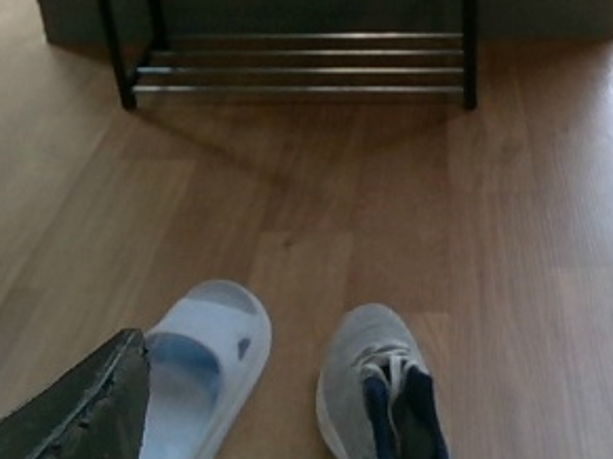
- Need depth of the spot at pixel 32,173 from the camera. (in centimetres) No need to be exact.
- 110 cm
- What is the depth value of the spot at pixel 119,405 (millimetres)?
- 94 mm
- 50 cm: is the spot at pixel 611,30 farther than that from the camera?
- yes
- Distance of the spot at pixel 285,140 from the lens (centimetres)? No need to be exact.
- 112 cm
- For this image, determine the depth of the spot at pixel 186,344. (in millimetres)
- 750 mm
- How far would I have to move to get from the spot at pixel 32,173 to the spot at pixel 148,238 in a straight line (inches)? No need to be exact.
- 9 in
